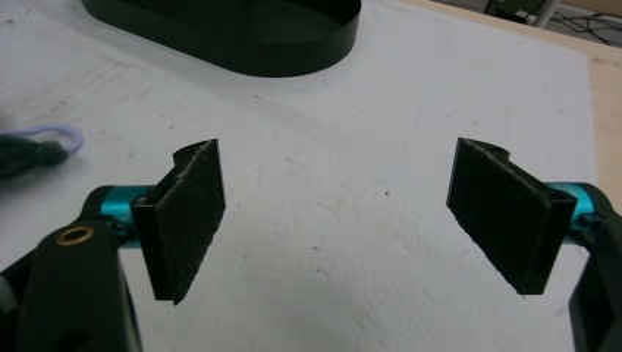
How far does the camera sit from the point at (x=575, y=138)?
22.8 centimetres.

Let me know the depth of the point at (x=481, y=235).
9.7 centimetres.

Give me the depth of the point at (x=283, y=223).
17.5 centimetres.

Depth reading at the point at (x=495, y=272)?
16.2 centimetres.

